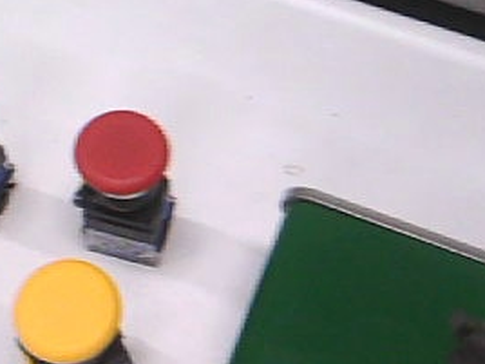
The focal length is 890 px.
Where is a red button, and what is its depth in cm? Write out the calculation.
Position in the image: (123, 149)
Opposite edges: (75, 153), (169, 153)
Apparent span = 169 - 75 = 94 px
Actual span ≈ 3.7 cm
Distance = focal length * actual span / apparent span = 890 * 3.7 / 94 = 35.0 cm
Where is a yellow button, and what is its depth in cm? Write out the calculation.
Position in the image: (67, 310)
Opposite edges: (15, 312), (120, 312)
Apparent span = 120 - 15 = 105 px
Actual span ≈ 3.6 cm
Distance = focal length * actual span / apparent span = 890 * 3.6 / 105 = 30.5 cm
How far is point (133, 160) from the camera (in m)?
0.344
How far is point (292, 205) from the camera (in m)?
0.345
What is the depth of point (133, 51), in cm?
46.3
